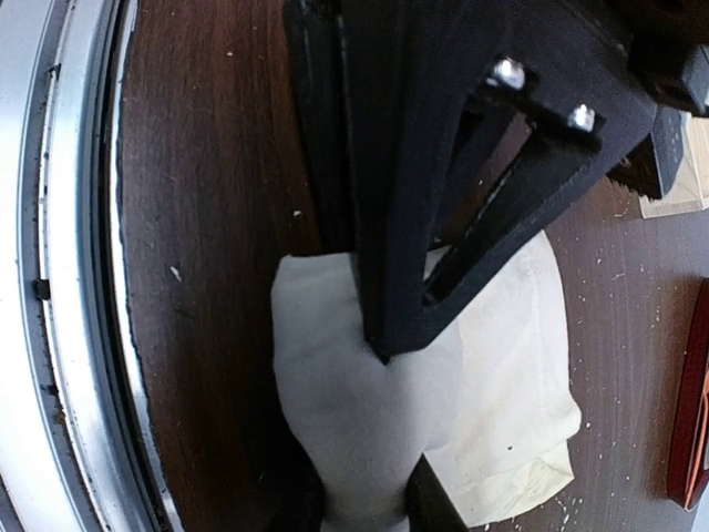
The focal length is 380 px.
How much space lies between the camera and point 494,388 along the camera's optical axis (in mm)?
113

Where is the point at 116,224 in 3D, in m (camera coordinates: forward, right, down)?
(0.085, -0.064, -0.010)

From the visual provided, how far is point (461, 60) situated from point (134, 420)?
0.354 feet

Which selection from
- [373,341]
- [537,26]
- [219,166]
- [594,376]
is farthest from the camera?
[594,376]

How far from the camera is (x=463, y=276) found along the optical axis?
70 mm

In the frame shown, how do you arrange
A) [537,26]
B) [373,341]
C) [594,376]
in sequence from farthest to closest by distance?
1. [594,376]
2. [373,341]
3. [537,26]

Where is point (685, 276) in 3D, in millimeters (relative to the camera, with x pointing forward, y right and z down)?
(257, 301, 12)

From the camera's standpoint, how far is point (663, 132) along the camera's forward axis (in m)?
0.081

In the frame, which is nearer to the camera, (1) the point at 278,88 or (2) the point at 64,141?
(2) the point at 64,141

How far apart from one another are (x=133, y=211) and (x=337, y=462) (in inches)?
3.14

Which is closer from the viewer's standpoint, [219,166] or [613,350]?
[219,166]

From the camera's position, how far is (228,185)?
0.098 metres

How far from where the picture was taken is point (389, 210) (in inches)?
2.28

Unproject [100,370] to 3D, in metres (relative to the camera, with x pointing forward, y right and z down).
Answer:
(0.080, -0.068, 0.028)

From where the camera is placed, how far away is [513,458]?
11.4 cm

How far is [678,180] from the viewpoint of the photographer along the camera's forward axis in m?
0.189

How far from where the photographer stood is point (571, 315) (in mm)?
158

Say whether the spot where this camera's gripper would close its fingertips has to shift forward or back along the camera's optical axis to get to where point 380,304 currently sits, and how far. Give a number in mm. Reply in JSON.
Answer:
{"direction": "back", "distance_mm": 22}

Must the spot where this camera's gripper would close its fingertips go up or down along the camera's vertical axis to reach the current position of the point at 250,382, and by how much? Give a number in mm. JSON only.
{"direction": "up", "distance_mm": 22}

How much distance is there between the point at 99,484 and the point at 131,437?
0.019 m

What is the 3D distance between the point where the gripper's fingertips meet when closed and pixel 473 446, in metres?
0.038

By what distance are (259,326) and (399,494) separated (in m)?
0.057

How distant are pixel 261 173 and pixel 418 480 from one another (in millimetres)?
89

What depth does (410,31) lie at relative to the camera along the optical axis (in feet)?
0.130

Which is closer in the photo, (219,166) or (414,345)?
(414,345)

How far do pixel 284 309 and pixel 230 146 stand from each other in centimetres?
5.1

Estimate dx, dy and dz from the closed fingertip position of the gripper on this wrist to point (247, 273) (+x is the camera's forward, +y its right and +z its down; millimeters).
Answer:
(7, -32, -52)
